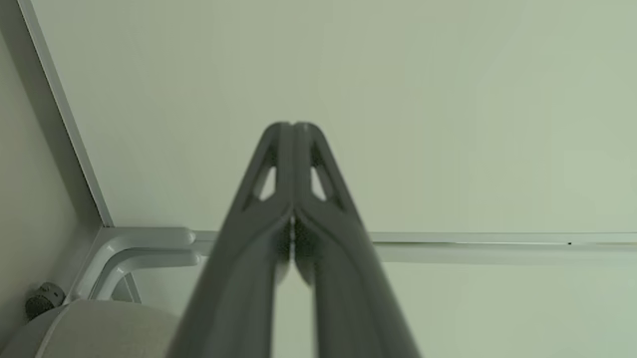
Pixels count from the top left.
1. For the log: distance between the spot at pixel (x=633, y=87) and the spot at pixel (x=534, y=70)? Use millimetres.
142
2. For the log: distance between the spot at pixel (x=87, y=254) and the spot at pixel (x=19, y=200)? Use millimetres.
260
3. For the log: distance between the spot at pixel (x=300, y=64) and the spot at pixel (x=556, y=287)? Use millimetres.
675
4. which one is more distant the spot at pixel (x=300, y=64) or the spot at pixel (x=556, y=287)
spot at pixel (x=556, y=287)
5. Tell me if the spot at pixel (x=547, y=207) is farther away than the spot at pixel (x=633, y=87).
Yes.
